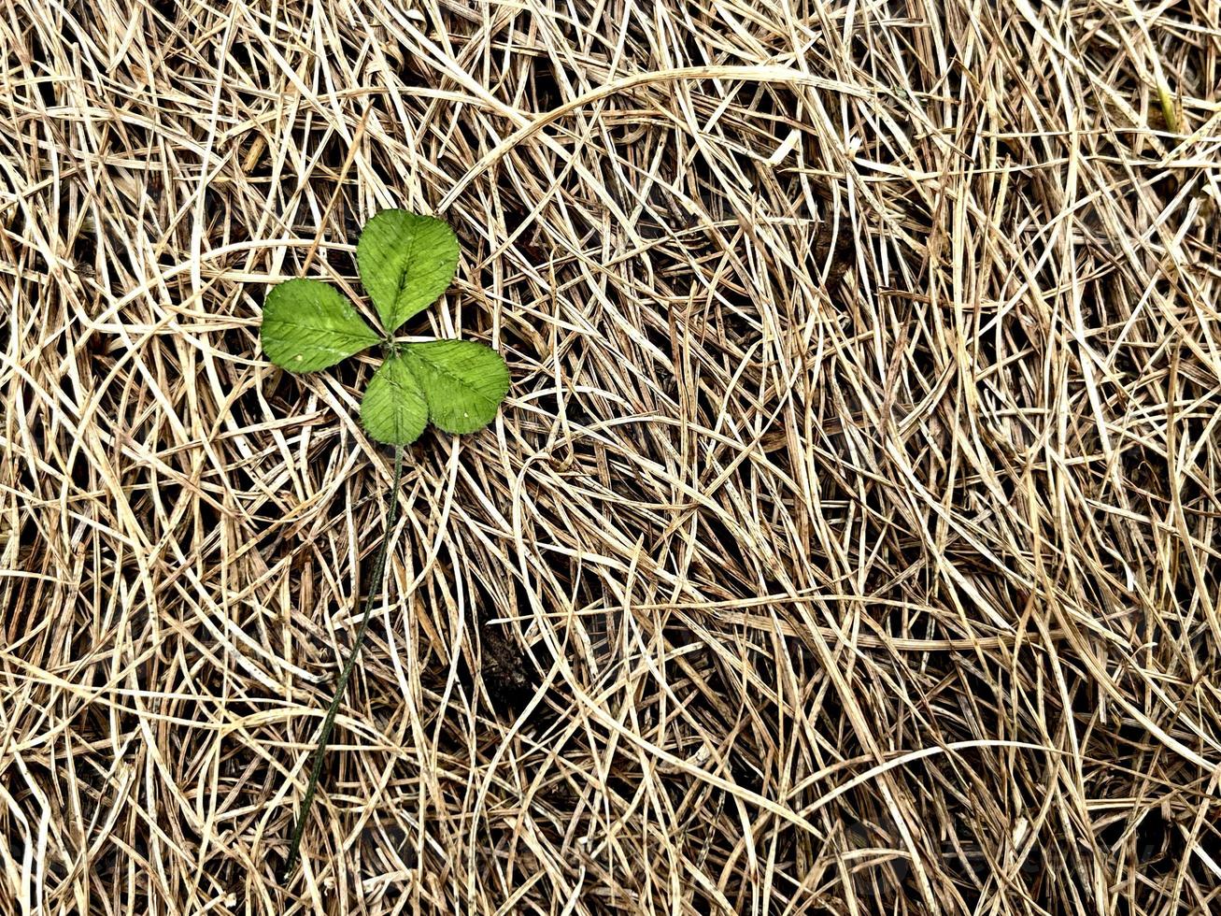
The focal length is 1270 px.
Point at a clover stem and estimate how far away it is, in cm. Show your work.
Position in the image: (347, 665)
Edge pixels: (285, 879), (402, 446)
Size in pixels = √((402 - 285)² + (879 - 446)²) = 449 px
True size ≈ 6.2 cm
Distance = focal length × true size / size in pixels = 1270 × 6.2 / 449 = 17.5 cm
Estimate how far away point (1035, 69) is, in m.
0.19
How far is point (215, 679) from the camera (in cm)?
18.2
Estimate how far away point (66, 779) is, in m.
0.18
